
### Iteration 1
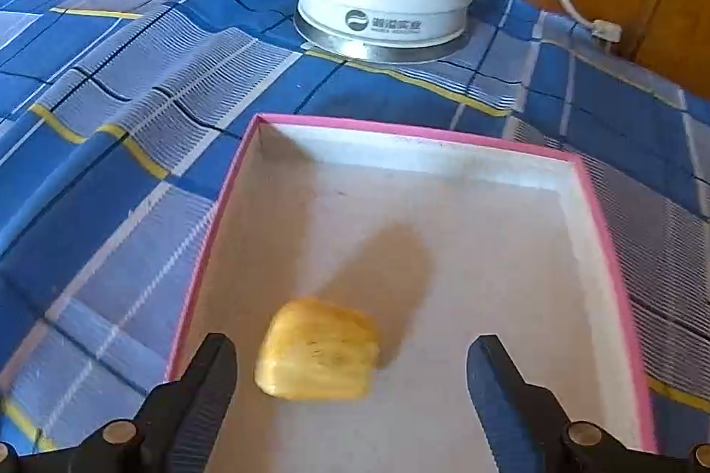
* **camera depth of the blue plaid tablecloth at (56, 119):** 0.263 metres.

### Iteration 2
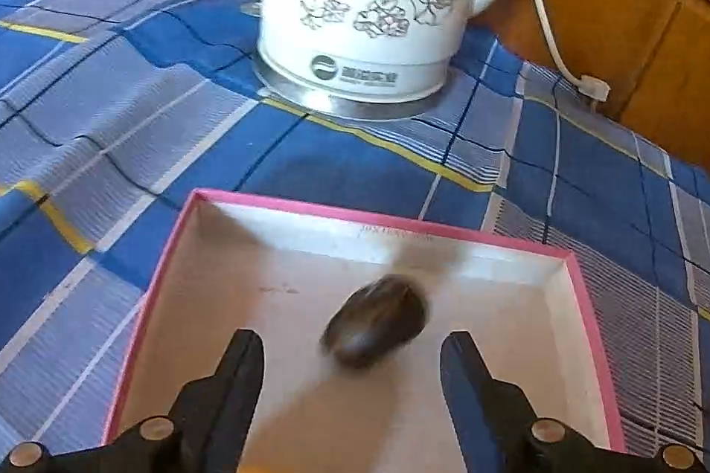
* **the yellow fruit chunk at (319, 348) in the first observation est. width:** 0.043 metres.
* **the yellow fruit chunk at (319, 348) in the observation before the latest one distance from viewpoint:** 0.159 metres.
